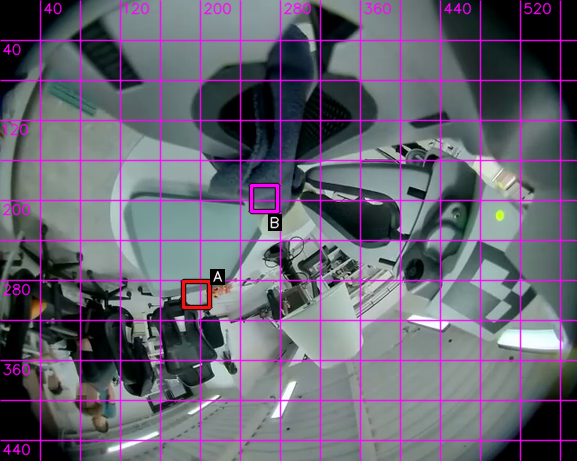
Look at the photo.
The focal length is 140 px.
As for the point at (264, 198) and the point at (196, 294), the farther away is the point at (196, 294).
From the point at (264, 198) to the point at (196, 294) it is 2622 mm.
